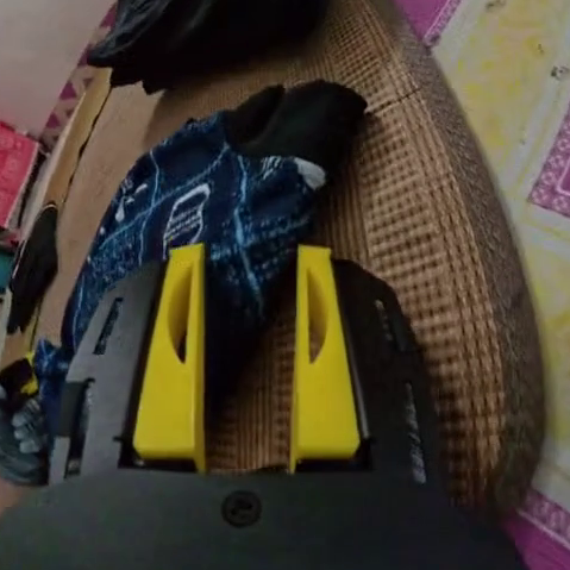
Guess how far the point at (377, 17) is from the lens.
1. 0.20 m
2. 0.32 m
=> 1
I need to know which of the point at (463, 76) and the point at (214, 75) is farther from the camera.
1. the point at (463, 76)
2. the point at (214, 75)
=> 2
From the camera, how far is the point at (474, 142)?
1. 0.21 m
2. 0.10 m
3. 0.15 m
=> 3
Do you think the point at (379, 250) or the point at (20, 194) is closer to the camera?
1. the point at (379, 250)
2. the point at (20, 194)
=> 1
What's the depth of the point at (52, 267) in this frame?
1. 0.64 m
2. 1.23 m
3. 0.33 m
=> 1
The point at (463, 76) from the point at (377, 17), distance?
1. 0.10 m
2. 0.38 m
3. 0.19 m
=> 1
